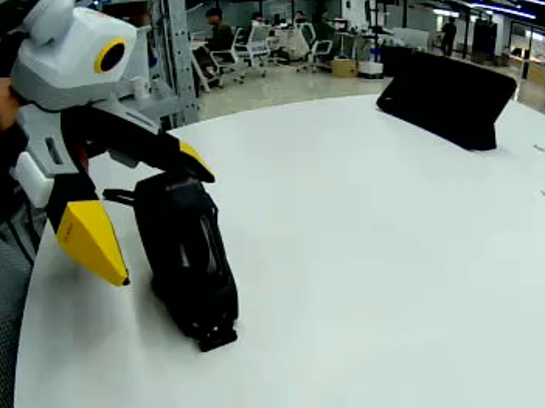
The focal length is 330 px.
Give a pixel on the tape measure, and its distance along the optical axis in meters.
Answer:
(187, 252), 0.172 meters

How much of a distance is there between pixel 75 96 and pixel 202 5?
626.7 cm

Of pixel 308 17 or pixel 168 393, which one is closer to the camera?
pixel 168 393

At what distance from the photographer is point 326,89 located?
3.643 metres

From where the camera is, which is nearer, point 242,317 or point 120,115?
point 242,317

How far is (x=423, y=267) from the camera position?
228mm

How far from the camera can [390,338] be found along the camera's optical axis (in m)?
0.178

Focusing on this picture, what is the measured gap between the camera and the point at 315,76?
14.025 feet

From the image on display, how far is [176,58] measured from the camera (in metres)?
0.922

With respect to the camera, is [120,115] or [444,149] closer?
[120,115]

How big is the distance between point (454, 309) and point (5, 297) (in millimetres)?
377

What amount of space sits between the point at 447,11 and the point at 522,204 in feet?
20.965

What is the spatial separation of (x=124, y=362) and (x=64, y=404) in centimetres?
5.2

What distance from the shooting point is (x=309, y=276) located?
0.750 feet

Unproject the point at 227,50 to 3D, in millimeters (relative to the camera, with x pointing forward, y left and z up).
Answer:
(3974, 587, 2037)

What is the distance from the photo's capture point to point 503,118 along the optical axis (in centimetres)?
60.3

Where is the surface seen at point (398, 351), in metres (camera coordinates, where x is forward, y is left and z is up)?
(0.170, -0.075, -0.085)

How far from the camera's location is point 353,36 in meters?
4.152
